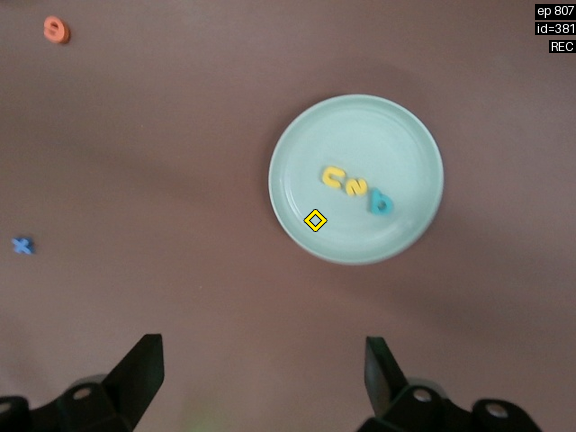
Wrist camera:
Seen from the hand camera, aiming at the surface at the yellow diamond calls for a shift up.
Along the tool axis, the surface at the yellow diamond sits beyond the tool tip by 28.4 cm.
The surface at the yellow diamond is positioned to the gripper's right.
